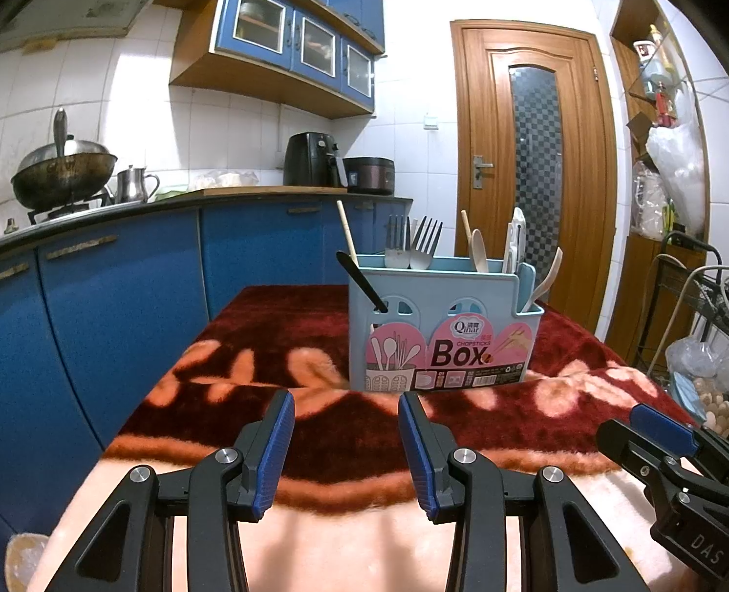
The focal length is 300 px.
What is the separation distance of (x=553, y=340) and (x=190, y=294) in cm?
70.7

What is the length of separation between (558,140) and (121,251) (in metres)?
1.752

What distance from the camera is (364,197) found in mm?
1188

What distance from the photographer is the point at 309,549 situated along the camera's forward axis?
113mm

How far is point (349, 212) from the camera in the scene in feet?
3.742

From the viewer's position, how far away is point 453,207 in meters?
1.518

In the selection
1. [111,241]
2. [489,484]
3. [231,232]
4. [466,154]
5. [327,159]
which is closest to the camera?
[489,484]

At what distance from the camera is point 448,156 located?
1.448 meters

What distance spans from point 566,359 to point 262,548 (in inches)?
15.43

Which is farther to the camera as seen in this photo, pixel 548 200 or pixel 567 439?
pixel 548 200

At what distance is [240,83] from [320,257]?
0.853 m

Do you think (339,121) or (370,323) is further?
(339,121)

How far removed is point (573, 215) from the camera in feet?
3.966

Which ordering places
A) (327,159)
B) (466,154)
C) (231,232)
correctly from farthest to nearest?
1. (466,154)
2. (327,159)
3. (231,232)

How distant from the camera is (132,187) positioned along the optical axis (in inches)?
27.99

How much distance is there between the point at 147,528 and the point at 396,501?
0.145m

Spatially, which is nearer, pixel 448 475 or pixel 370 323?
pixel 448 475

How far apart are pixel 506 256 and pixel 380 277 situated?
152 mm

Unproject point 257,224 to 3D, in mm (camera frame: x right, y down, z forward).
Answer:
(-281, -195, 754)

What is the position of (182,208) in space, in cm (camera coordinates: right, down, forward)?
(-38.9, -19.8, 54.9)

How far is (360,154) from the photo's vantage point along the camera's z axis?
1671mm

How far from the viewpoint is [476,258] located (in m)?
0.267

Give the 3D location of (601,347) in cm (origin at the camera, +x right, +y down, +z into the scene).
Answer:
(34.4, 6.6, 33.2)
